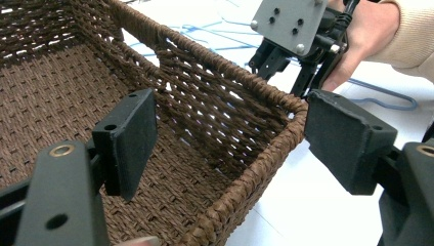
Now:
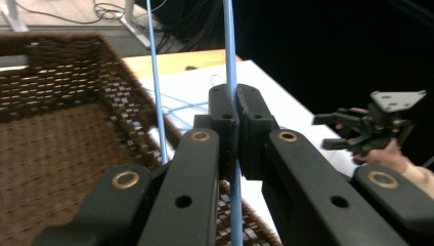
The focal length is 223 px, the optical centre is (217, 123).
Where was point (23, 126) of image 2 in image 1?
[13, 71]
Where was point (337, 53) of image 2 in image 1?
out of view
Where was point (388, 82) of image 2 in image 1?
out of view
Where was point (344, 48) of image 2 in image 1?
out of view
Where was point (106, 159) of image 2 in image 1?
[95, 87]
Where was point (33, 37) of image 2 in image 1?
out of view
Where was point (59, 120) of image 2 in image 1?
[48, 62]
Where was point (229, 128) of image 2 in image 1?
moved
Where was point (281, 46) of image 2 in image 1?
out of view
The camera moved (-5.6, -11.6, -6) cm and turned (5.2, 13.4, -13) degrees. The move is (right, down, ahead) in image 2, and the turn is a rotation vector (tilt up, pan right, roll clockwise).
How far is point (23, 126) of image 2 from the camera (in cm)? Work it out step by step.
Same point in image 1: (13, 71)
Lens distortion: small
Without the rotation = (13, 71) rotated by (-5.2, -13.4, 13) degrees = (-79, 17)
Parallax in y = 17 - 126 = -109 px
Pixels from centre = 17 - 123 = -106 px
Depth = (focal length * move down - pixels from centre * move ahead) / parallax = (223 * (-11.6) - (-106) * (-6)) / (-109) = (-2586.8 - 636) / (-109) = -3222.8 / (-109) = 29.6 cm
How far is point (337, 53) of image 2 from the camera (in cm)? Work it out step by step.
Same point in image 1: out of view, so can't triangulate
Depth ~ 114.5 cm
